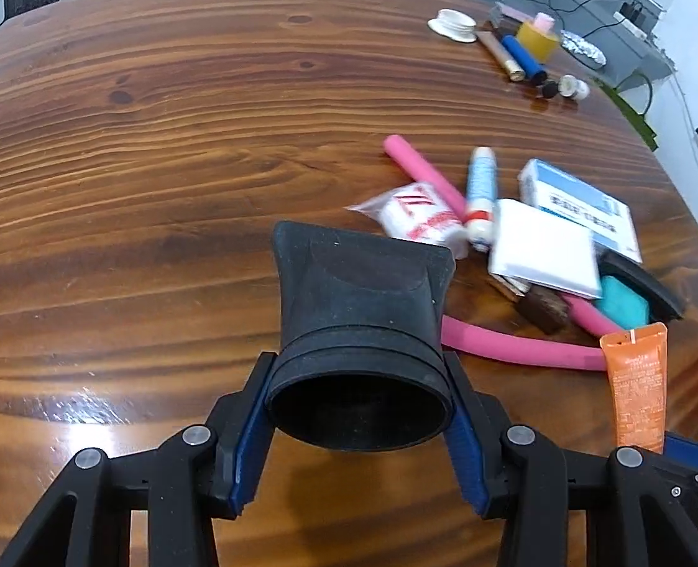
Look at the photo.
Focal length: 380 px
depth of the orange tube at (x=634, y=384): 148 millimetres
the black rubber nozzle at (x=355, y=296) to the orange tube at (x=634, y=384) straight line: 157 millimetres
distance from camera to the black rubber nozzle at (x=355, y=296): 100 millimetres
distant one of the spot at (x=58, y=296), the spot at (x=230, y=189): the spot at (x=230, y=189)
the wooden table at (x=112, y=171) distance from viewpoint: 221 millimetres
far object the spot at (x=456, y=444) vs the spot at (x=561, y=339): the spot at (x=561, y=339)
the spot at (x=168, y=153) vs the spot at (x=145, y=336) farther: the spot at (x=168, y=153)
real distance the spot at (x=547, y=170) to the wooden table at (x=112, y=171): 329 millimetres
